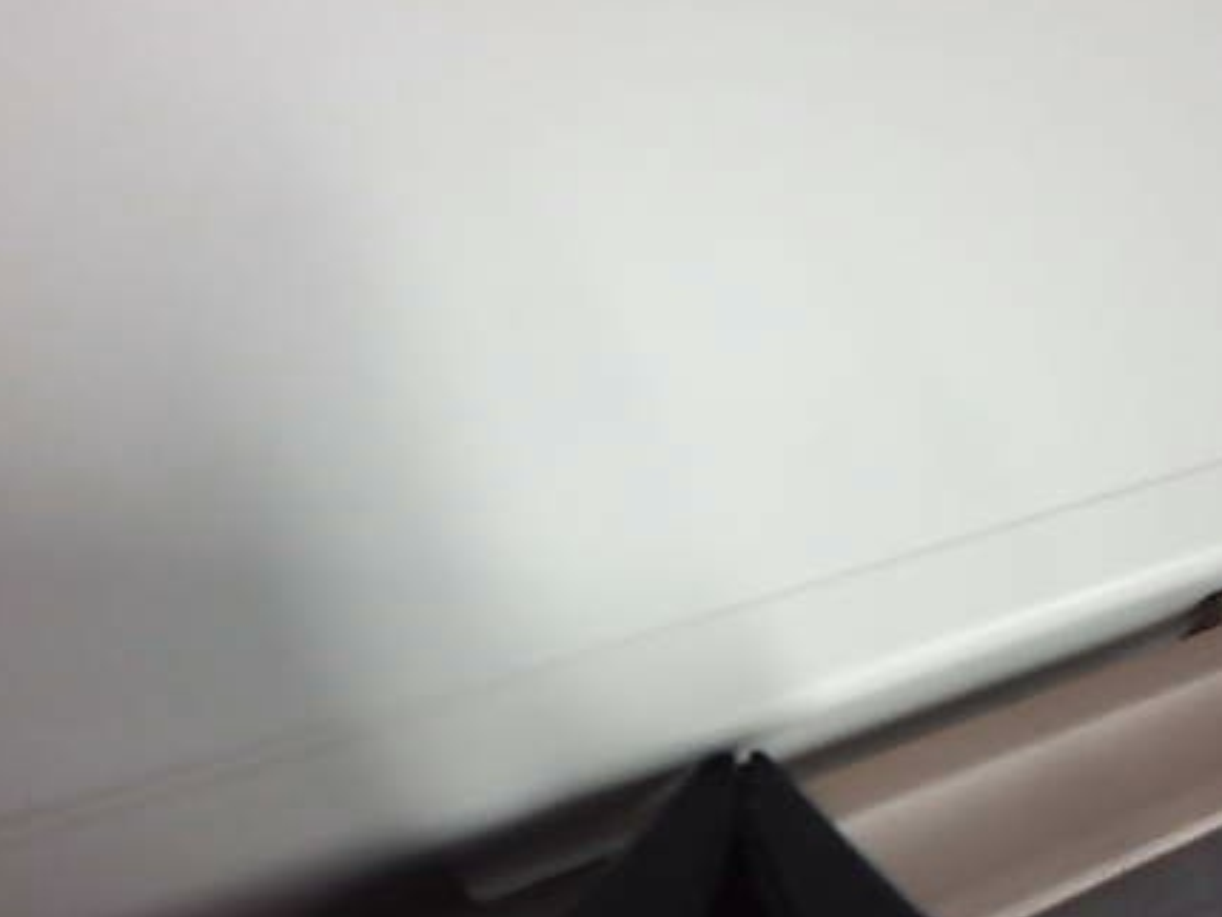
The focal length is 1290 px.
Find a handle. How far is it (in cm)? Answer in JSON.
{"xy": [1089, 778], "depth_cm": 15.4}
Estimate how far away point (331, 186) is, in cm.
15.8
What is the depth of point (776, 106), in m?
0.186
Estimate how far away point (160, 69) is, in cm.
16.1
